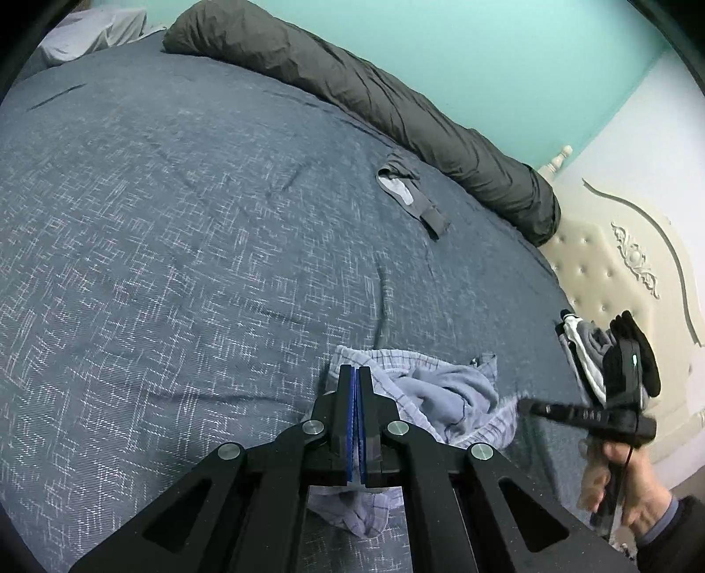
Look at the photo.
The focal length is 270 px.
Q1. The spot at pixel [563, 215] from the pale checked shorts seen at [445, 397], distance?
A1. 49.7 inches

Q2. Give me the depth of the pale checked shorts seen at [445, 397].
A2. 7.9 inches

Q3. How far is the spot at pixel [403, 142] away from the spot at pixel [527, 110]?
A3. 30.4 inches

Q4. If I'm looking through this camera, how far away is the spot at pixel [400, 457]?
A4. 2.7 inches

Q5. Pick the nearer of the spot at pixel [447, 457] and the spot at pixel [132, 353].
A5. The spot at pixel [447, 457]

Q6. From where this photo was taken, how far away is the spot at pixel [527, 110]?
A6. 33.7 inches

